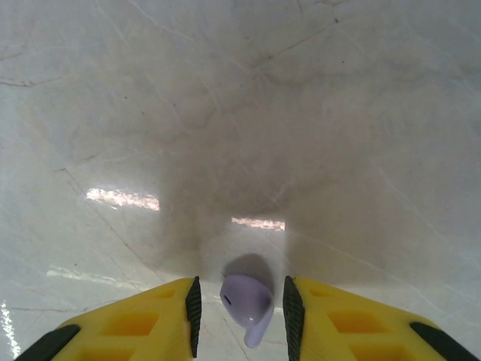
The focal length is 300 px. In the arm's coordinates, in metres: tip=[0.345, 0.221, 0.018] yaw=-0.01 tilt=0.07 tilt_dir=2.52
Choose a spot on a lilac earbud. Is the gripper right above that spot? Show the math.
Lilac earbud: pixel (248, 300)
Spot straight below the gripper: (241, 292)
Gap right in the picture: about 0.002 m
Gap up in the picture: about -0.002 m
Picture right, in the arm's axes = (cos(yaw), sin(yaw)) = (cos(-0.01), sin(-0.01)) = (1.000, -0.010)
Picture up, in the arm's axes = (-sin(yaw), cos(yaw)) = (0.010, 1.000)
Move = gap right * picture right + gap up * picture up = 0.002 * (1.000, -0.010) + (-0.002) * (0.010, 1.000) = (0.002, -0.002) m
Goal = tip + move = (0.345, 0.221) + (0.002, -0.002) = (0.347, 0.219) m
Length of the move = sqrt(0.002^2 + (-0.002)^2) = 0.003 m
Lined up (within 0.02 m)? 0.003 < 0.02, so yes
